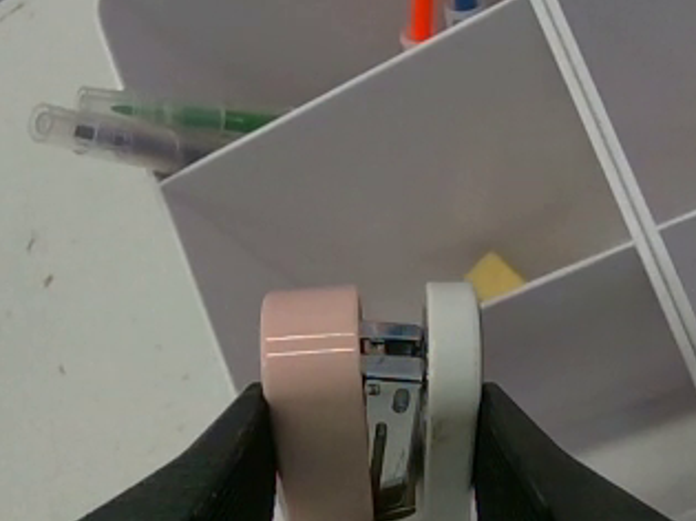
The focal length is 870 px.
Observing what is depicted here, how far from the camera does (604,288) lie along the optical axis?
0.17 metres

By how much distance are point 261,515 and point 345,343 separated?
30 mm

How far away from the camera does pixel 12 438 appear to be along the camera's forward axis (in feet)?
1.16

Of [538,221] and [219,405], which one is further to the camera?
[219,405]

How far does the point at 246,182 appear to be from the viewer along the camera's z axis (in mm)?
205

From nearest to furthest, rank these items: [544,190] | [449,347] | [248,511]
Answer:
[248,511] → [449,347] → [544,190]

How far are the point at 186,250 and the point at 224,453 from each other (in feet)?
0.31

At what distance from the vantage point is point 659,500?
0.23 meters

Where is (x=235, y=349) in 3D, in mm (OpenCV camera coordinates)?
(-26, 21, 200)

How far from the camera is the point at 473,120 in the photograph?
0.20 meters

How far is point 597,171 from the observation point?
21.8cm

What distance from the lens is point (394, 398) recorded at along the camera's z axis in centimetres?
14.0

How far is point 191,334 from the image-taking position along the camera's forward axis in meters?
0.33

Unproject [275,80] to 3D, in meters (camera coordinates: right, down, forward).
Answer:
(-0.019, -0.047, 0.232)

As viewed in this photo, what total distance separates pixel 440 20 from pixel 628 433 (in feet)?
0.40

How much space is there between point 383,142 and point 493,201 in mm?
40

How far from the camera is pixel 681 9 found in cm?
18.1

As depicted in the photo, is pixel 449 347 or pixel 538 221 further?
pixel 538 221

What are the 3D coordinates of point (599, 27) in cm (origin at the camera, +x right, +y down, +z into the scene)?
(5.3, -4.9, 18.1)

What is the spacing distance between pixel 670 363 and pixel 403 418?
0.10m

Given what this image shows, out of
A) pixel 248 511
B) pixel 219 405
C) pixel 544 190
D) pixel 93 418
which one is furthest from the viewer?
pixel 93 418

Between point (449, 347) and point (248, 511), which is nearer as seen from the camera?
point (248, 511)
